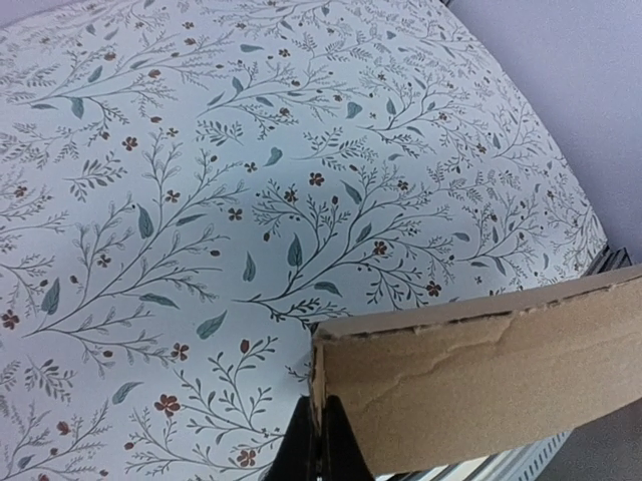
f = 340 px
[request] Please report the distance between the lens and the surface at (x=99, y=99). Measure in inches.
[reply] 12.2
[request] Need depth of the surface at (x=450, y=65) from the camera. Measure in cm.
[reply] 52.8
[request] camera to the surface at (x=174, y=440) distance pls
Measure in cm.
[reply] 22.3
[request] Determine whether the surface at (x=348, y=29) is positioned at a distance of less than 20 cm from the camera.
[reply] No
